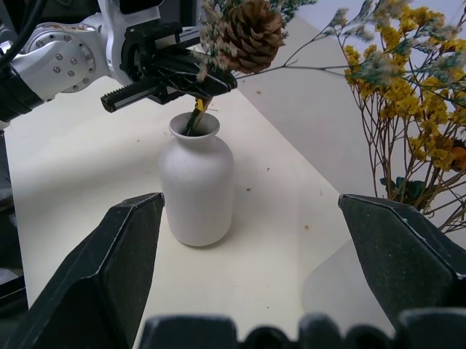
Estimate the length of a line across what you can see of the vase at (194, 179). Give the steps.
Physical size ≈ 6.7 cm
Opposite edges: (161, 179), (232, 179)
Size in pixels = 232 - 161 = 71 px
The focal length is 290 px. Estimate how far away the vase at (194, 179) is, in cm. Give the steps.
Distance from the camera = focal length × physical size / size in pixels = 290 × 6.7 / 71 = 27.4 cm
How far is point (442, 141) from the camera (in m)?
0.16
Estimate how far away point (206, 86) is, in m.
0.20
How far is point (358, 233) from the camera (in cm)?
9.2
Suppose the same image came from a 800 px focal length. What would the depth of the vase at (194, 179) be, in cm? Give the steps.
Distance from the camera = focal length × physical size / size in pixels = 800 × 6.7 / 71 = 75.5 cm
